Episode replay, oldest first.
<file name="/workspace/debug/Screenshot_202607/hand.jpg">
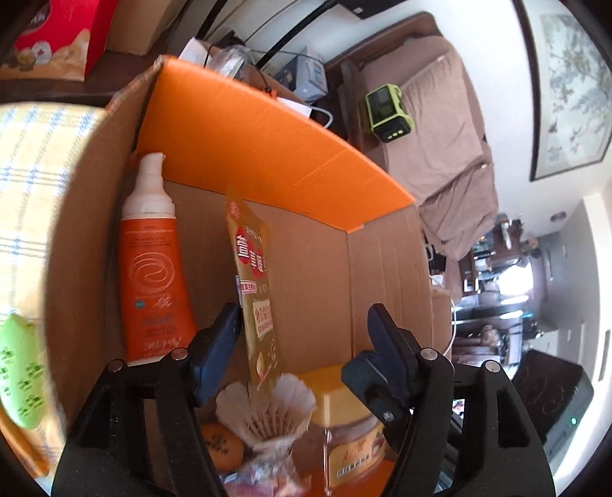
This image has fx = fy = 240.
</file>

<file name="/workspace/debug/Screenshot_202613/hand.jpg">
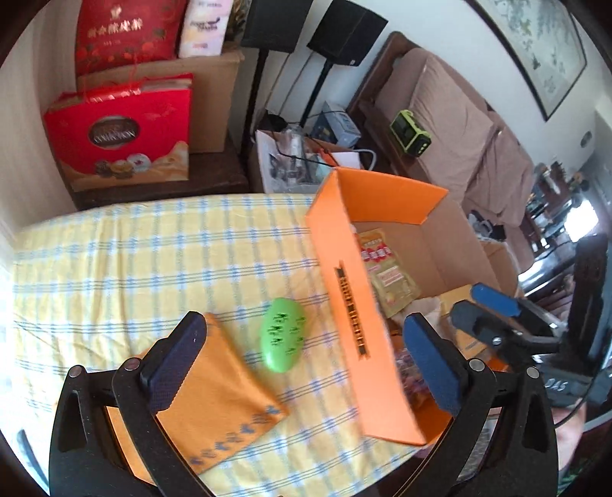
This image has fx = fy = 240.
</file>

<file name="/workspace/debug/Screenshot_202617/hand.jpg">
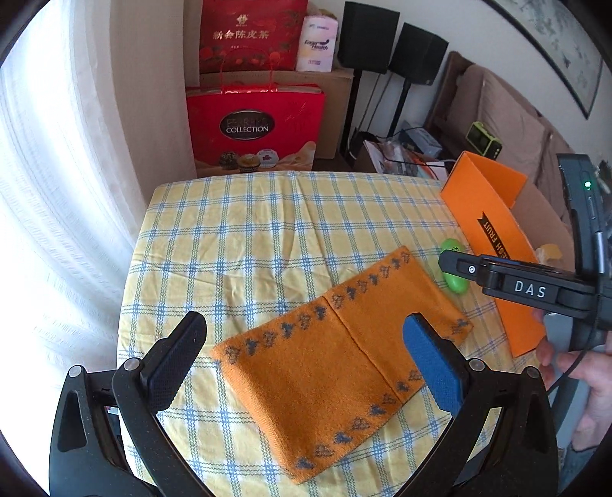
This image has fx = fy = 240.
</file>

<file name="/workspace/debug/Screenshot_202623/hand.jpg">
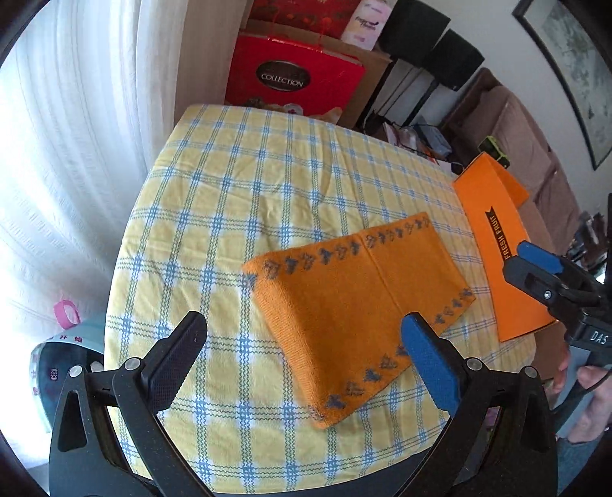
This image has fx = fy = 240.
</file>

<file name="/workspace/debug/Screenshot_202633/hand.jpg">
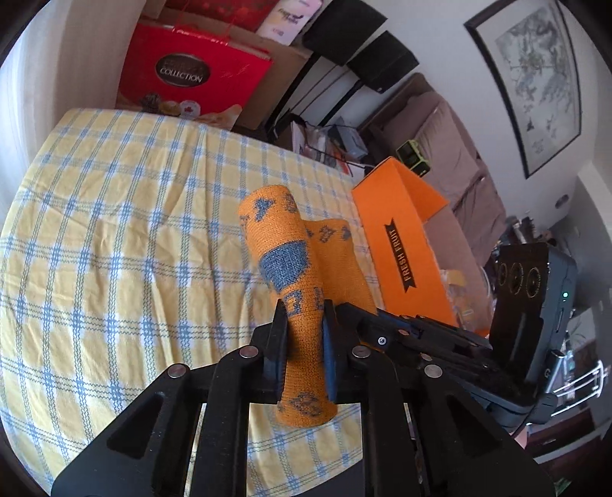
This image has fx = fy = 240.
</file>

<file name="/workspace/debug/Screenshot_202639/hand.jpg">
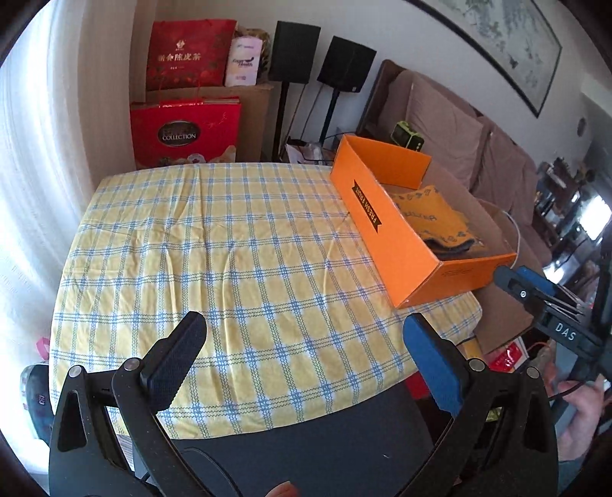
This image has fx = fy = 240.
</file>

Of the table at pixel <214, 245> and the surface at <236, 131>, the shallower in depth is the table at pixel <214, 245>.
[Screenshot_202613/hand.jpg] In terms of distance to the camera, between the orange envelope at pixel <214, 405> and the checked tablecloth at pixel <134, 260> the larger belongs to the checked tablecloth.
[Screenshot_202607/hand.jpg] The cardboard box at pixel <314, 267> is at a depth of 23 cm.
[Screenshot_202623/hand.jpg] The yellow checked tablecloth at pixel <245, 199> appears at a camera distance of 20 cm.
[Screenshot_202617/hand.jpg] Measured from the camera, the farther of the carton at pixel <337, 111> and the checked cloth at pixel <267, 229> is the carton.
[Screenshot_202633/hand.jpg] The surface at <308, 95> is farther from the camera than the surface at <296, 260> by 72 cm.
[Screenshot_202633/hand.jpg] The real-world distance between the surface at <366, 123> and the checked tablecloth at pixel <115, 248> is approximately 109 cm.
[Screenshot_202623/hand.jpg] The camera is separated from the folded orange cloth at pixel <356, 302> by 17 cm.
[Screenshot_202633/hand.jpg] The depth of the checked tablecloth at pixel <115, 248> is 14 cm.
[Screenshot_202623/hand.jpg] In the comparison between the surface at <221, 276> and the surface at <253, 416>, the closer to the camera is the surface at <253, 416>.
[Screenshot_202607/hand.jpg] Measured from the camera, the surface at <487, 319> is 211 cm away.
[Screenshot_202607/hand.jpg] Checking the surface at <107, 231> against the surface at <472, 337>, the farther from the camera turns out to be the surface at <472, 337>.
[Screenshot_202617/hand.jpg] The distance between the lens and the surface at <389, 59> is 49 cm.
